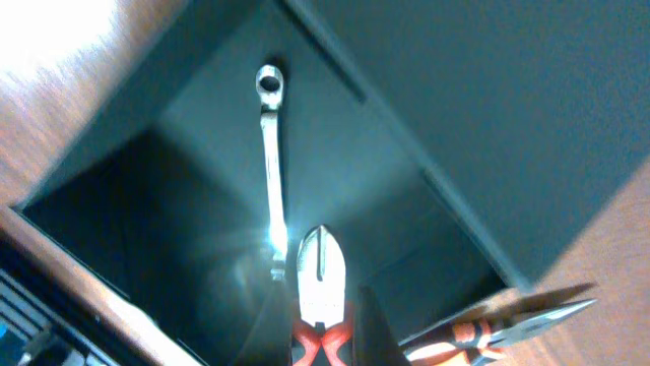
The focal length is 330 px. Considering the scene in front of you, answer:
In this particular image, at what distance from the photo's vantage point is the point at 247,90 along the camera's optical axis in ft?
0.715

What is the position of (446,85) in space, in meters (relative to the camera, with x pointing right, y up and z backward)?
(0.052, 0.040, -0.137)

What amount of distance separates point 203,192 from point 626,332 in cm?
34.2

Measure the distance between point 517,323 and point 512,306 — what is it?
0.043ft

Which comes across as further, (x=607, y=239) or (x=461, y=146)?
(x=607, y=239)

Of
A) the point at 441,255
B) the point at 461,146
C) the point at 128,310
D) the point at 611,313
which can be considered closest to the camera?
the point at 461,146

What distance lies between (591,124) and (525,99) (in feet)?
0.135

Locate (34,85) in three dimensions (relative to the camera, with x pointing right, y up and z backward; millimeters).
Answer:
(-207, 69, -235)

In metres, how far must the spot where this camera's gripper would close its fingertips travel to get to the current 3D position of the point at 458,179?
0.082

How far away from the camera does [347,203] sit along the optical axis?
0.239 metres

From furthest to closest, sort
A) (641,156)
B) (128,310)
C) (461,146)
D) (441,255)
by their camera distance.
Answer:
(128,310), (441,255), (641,156), (461,146)

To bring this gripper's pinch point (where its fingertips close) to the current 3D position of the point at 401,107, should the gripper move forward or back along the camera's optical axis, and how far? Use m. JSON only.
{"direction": "forward", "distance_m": 0.038}

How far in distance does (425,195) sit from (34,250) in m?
0.340

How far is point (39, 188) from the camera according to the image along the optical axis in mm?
175

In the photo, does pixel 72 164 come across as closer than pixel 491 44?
No

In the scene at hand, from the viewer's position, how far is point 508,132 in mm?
145

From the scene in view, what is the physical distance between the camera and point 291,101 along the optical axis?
0.712ft

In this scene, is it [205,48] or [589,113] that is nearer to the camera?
[589,113]

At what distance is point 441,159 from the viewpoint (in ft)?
0.452

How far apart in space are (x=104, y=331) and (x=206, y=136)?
0.236 m

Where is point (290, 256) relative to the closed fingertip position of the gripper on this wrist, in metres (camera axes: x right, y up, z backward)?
(-0.024, -0.024, -0.166)

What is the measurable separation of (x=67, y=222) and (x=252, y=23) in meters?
0.158

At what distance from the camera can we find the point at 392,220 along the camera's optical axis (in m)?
0.240

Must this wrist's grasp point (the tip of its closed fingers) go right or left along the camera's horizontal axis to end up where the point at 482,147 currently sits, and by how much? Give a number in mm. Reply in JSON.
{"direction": "right", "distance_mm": 70}

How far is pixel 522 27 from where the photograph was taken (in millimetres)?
145

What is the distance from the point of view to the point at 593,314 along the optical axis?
0.250 m

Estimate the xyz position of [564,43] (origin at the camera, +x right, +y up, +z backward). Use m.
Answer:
(0.112, 0.064, -0.152)
